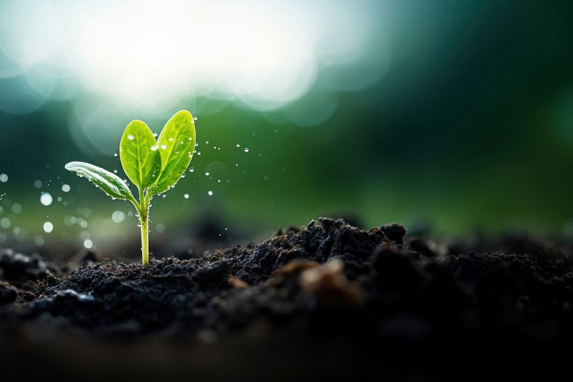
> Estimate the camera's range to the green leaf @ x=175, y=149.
0.202 meters
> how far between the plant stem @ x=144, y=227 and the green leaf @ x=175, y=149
0.032 meters
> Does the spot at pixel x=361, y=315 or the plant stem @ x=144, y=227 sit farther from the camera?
the plant stem @ x=144, y=227
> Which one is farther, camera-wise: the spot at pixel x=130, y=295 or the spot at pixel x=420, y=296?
the spot at pixel x=130, y=295
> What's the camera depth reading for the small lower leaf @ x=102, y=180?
0.191 meters
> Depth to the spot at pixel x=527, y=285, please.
0.170 meters
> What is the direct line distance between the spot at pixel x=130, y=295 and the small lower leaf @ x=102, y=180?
0.050 meters
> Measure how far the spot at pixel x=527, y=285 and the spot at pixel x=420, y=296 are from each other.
0.061 meters
